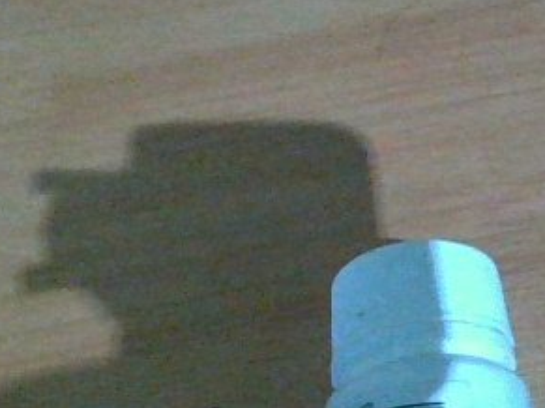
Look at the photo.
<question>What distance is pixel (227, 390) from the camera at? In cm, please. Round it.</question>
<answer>13 centimetres</answer>
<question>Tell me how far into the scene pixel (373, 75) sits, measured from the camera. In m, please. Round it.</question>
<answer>0.17 metres</answer>
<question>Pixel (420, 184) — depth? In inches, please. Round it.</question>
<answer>6 inches</answer>
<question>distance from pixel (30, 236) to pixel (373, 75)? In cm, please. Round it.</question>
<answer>8 centimetres</answer>
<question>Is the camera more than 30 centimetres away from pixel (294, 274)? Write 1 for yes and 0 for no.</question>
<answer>0</answer>
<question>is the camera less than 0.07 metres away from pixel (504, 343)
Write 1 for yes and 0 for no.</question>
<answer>0</answer>
